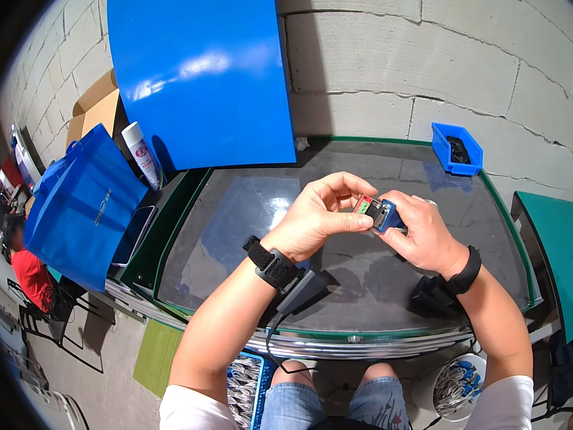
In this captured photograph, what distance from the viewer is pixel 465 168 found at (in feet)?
1.222

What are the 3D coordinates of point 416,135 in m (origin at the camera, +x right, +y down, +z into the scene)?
(0.340, -0.216, 0.483)

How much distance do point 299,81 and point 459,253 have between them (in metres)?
0.484

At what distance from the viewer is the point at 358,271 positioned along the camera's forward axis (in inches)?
11.81

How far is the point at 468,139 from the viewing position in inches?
15.47

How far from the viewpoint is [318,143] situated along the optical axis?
54.6 cm

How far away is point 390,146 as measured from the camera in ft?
1.660

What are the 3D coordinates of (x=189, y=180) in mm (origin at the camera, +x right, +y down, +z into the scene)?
(-261, -92, 543)

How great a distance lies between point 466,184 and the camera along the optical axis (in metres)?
0.375

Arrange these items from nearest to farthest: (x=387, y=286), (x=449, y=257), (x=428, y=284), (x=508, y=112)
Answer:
(x=449, y=257)
(x=428, y=284)
(x=387, y=286)
(x=508, y=112)

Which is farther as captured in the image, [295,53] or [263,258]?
[295,53]

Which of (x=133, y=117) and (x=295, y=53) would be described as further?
(x=133, y=117)

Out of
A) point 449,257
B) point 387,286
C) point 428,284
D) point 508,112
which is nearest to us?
point 449,257

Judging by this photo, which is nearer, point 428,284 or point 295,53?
point 428,284

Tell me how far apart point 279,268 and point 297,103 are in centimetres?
43.9

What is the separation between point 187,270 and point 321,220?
26.5cm

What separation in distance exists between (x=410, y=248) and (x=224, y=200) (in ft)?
1.198

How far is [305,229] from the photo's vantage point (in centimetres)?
22.2

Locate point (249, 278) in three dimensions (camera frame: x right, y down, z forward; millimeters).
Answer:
(-42, 70, 236)

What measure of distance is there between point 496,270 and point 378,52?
19.52 inches

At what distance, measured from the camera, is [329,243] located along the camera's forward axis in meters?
0.330

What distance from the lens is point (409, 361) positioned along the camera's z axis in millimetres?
767

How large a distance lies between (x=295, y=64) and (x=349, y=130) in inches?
8.75
